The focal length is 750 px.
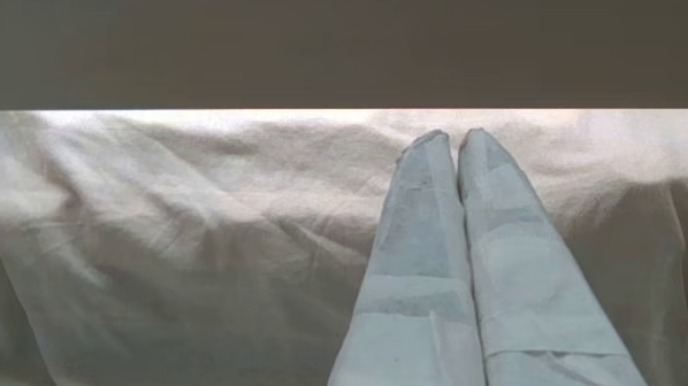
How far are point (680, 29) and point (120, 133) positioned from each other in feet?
1.694

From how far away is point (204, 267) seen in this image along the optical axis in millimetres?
688

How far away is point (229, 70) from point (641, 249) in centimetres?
39.2

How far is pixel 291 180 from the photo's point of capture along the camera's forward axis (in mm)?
687

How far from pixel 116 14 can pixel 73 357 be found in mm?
451

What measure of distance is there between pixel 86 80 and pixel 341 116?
0.308 m

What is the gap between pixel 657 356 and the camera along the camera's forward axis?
2.071 feet

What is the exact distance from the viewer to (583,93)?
15.54 inches

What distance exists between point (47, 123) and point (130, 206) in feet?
0.389

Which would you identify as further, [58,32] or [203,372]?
[203,372]

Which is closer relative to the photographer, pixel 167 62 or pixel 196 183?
pixel 167 62

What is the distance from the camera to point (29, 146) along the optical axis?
72.9 centimetres

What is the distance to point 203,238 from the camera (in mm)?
681

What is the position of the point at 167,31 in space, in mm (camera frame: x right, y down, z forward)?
(-89, -82, 388)

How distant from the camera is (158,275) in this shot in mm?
697

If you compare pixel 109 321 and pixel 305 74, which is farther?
pixel 109 321

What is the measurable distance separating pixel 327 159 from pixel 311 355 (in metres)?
0.184

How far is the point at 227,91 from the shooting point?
0.414 meters

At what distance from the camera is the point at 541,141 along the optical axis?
660mm

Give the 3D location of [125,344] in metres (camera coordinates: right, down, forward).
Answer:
(-0.205, 0.144, 0.725)

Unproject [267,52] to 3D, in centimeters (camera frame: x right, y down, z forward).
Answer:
(-3.9, -7.3, 39.3)
